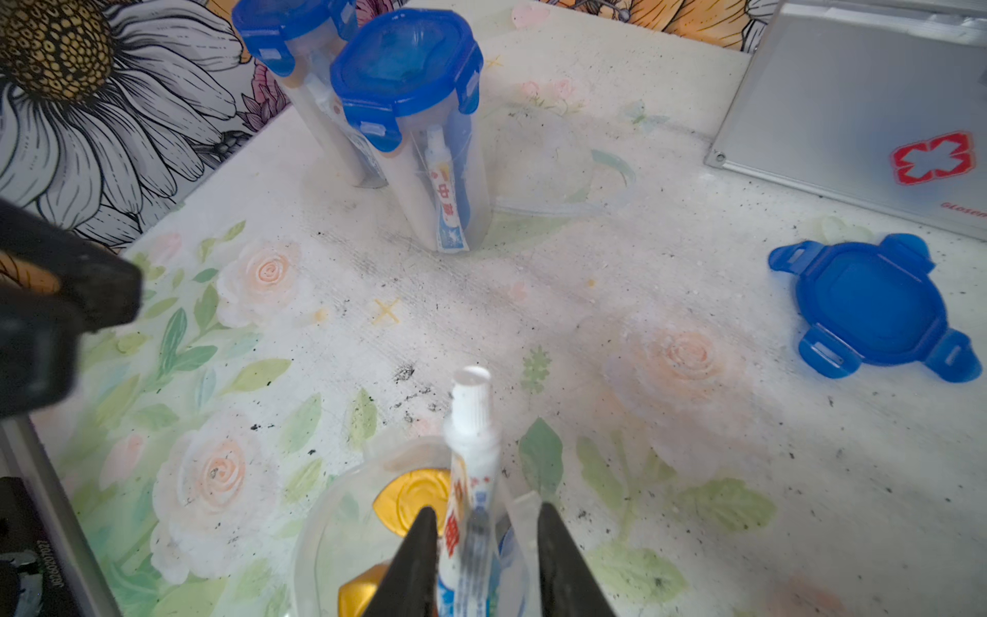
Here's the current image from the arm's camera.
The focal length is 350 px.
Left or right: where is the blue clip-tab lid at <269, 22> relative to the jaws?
Left
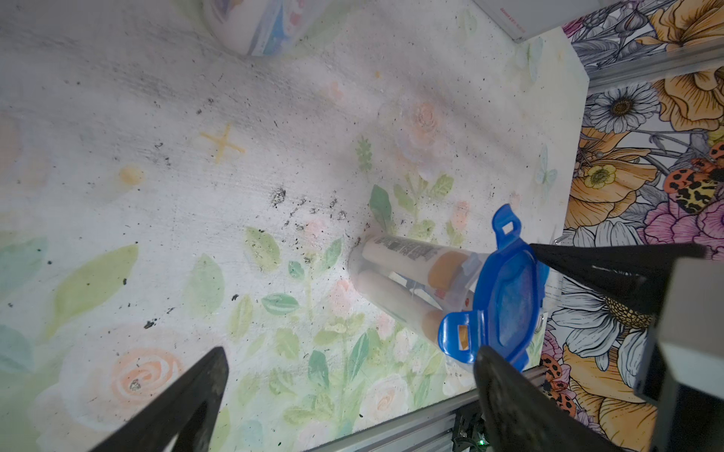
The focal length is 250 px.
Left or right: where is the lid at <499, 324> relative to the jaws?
Right
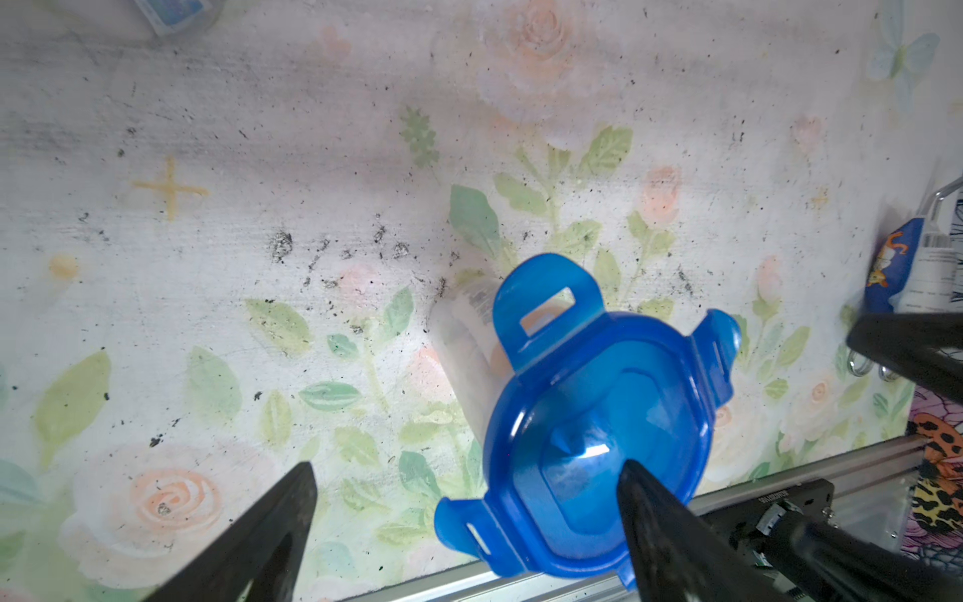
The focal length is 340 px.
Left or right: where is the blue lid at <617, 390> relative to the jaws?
Right
